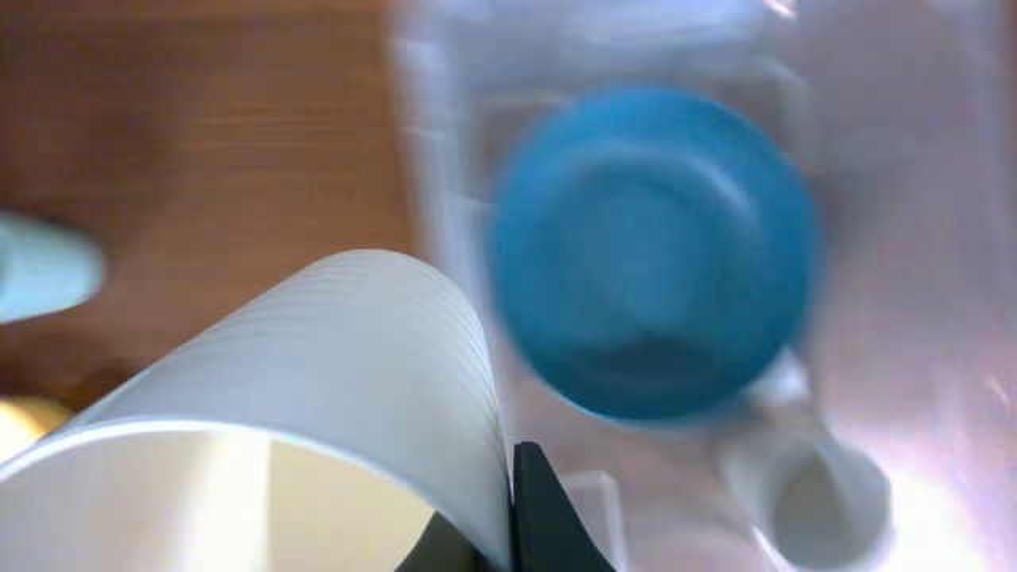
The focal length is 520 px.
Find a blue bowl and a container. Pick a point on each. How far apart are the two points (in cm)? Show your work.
Blue bowl: pixel (658, 229), depth ≈ 35.7 cm
Container: pixel (866, 80), depth ≈ 37.9 cm
Difference across the image ≈ 19.8 cm
Depth difference = 37.9 − 35.7 = 2.2 cm
Distance = √(difference across the image² + depth difference²) = √(19.8² + 2.2²) = 19.9 cm
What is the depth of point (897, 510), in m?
0.38
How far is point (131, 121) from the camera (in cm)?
38.5
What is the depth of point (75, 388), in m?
0.38
